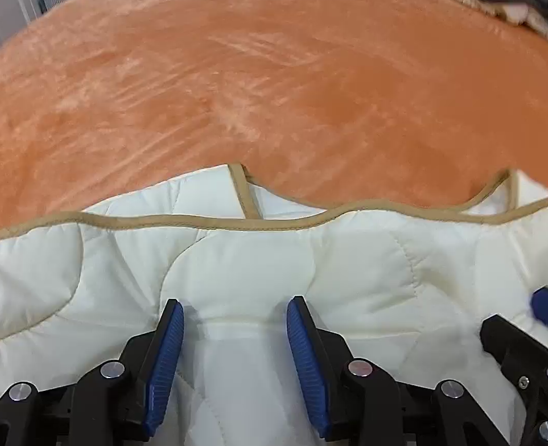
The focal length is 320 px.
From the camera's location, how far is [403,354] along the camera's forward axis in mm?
106

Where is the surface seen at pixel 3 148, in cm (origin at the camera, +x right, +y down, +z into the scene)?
(-24.2, -7.1, 20.5)

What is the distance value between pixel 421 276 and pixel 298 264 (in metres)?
0.05

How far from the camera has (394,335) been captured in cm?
11.2

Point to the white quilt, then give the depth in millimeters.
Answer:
[28,297], 102 millimeters

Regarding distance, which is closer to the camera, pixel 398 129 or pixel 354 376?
pixel 354 376

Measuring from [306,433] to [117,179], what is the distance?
177 millimetres

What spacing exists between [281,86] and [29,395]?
263 millimetres

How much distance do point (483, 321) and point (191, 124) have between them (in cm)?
21.8

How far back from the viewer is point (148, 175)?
18.7cm

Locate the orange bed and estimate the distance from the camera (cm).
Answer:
(259,65), 27.4 cm

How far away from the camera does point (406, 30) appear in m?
0.37

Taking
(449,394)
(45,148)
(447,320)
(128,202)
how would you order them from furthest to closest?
(45,148) > (128,202) > (447,320) > (449,394)

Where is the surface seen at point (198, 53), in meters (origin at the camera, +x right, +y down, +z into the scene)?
(-0.074, -0.177, 0.292)

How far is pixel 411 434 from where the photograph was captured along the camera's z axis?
0.07 m

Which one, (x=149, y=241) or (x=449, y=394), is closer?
(x=449, y=394)

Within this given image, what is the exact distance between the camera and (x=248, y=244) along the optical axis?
0.13 meters

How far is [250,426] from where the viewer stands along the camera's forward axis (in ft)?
0.29

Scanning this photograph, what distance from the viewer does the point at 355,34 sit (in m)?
0.34
